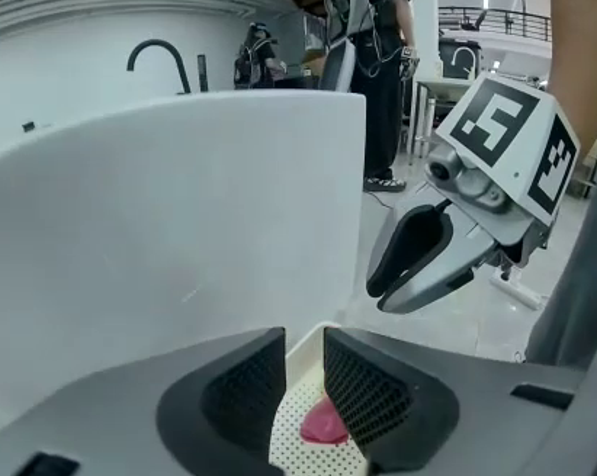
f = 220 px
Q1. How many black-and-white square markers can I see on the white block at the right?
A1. Two markers

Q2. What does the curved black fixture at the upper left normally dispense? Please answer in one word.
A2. Water

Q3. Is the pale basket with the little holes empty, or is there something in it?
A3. It is not empty, as there is a pink object in it.

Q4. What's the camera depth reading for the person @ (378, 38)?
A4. 0.889 meters

